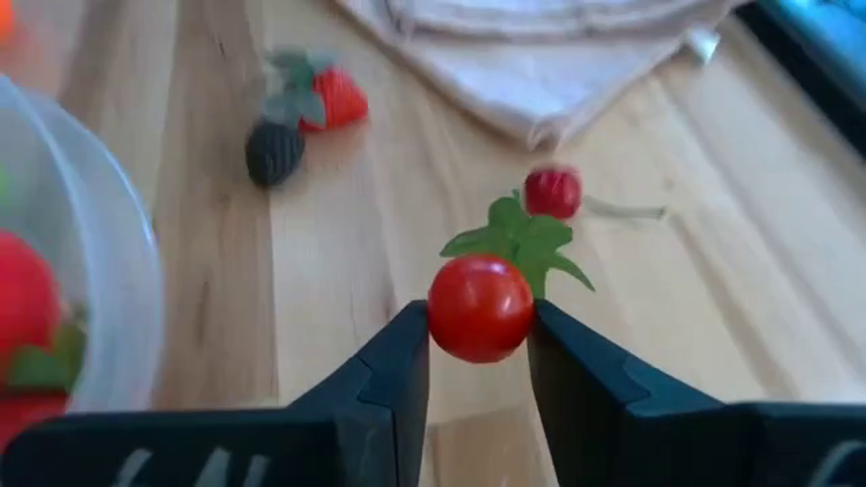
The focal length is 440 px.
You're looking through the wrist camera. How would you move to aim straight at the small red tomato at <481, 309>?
left: 0.2 cm, then up: 1.0 cm

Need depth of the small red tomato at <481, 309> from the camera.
9.3 cm

